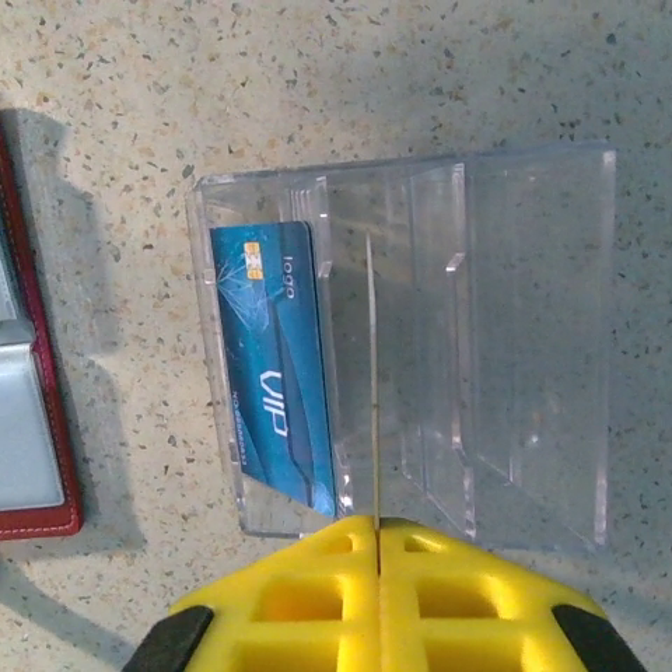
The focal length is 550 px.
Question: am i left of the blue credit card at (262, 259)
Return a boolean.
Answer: false

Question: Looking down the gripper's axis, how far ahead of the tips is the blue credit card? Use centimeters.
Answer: 7.7

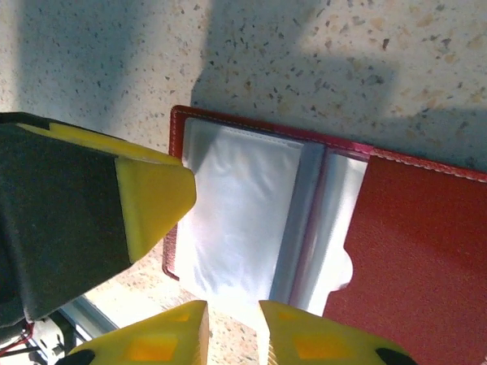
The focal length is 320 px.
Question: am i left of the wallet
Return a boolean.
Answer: true

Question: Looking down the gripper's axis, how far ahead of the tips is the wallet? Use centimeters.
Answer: 2.0

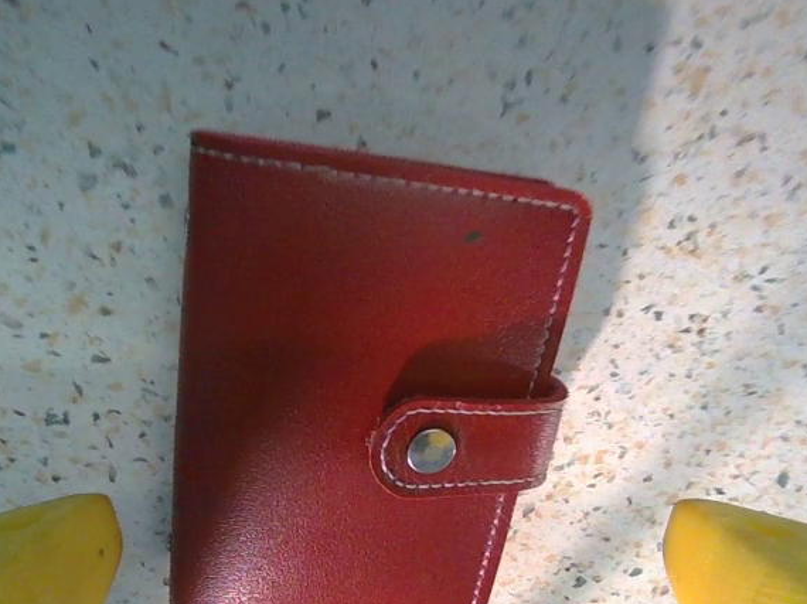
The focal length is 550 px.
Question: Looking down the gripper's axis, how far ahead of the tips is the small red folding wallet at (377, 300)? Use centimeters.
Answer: 2.4

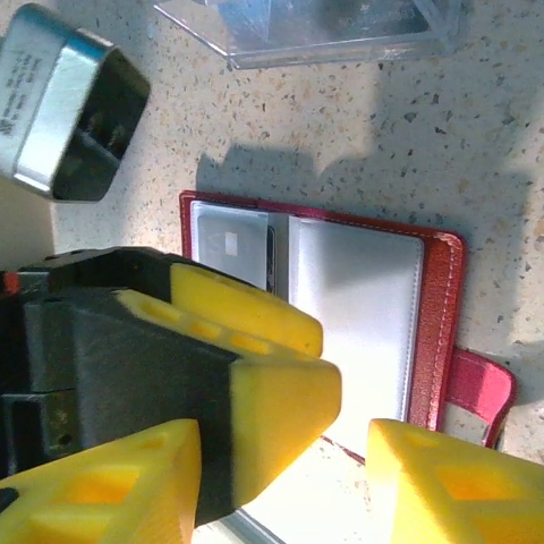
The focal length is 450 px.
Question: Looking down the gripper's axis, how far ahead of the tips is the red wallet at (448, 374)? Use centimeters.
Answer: 5.6

